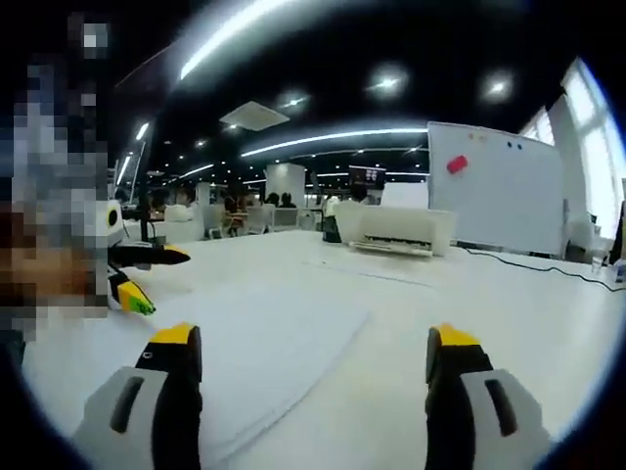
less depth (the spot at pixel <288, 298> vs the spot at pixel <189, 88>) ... spot at pixel <288, 298>
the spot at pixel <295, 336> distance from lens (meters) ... 0.2
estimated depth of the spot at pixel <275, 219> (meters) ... 3.2
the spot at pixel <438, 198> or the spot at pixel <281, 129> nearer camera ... spot at pixel <438, 198>
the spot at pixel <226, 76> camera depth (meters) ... 2.0
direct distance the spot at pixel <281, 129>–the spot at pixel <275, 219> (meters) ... 2.2
